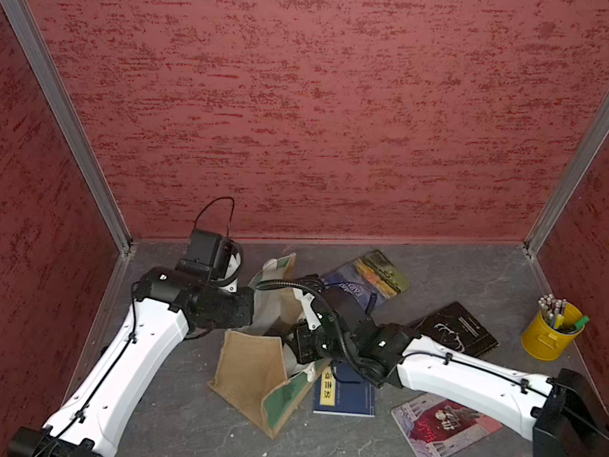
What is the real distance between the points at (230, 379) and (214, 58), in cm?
65.7
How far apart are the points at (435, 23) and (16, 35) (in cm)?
79.3
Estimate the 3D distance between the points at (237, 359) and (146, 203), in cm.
58.9
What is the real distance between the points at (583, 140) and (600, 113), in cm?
7.3
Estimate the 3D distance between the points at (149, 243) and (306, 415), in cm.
68.5
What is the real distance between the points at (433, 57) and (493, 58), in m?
0.124
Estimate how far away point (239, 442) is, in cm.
87.7
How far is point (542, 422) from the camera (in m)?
0.449
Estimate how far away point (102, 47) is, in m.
0.852
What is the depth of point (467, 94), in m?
0.920
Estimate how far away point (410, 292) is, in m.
1.115
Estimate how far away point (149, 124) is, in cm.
98.2
